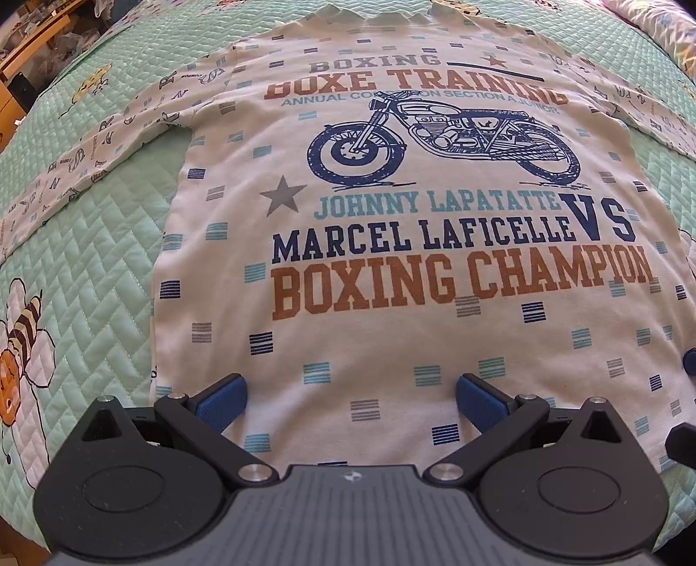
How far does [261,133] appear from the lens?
0.634ft

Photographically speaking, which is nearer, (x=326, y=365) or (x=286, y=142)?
(x=326, y=365)

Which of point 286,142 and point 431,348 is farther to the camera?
point 286,142

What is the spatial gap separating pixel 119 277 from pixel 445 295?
19.0 centimetres

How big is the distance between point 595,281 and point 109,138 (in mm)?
410

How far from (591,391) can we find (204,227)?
0.735 ft

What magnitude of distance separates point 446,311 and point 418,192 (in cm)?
6.8

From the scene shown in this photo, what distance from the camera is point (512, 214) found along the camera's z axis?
0.160 metres

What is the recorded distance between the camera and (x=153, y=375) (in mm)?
141

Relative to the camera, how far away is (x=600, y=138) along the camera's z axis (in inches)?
7.26

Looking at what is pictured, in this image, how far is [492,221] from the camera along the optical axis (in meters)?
0.159

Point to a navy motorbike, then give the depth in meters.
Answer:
(443, 144), 0.180 meters

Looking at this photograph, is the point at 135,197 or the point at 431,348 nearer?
the point at 431,348

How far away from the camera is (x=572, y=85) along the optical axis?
0.208 metres

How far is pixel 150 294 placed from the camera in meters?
0.159

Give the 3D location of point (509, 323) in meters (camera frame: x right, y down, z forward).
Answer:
(0.075, 0.010, 0.142)

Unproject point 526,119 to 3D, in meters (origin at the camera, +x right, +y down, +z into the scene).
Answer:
(0.130, -0.136, 0.190)

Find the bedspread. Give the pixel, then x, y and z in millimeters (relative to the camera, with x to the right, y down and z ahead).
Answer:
(100, 243), at (-179, -41, 178)

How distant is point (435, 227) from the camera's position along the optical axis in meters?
0.160
